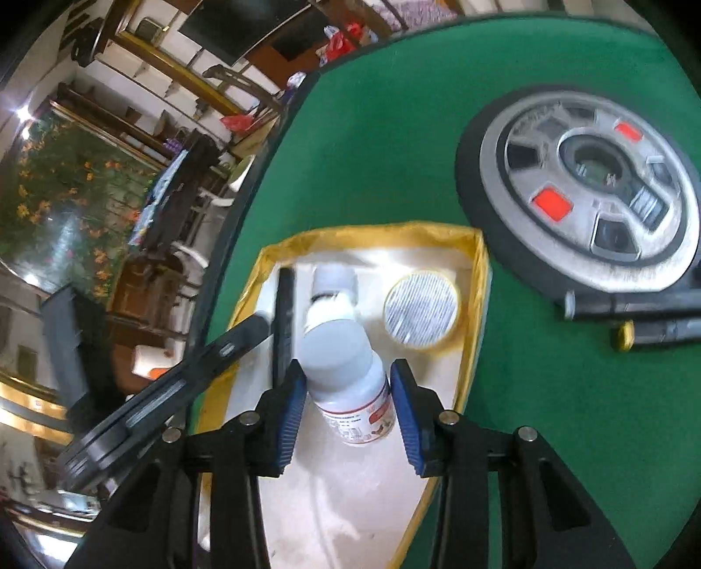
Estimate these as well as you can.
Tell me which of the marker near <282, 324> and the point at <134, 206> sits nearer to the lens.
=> The marker near <282, 324>
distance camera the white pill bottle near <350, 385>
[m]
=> 0.102 m
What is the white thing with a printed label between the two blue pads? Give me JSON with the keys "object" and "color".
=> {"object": "pill bottle", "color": "white"}
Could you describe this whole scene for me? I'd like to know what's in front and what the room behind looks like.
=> A black gripper with blue-lined fingers is at a white bottle with a label, inside a white box edged in yellow. The box sits on a green tabletop beside a round grey and black device with red buttons and a couple of dark pen-like sticks. Behind the table is a room with chairs, other furniture and bright lights.
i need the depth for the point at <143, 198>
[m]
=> 2.152 m
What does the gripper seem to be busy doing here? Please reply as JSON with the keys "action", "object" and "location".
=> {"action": "grasping, either to pick up or to put down", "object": "white bottle with a label", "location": "in a white box with yellow edges"}
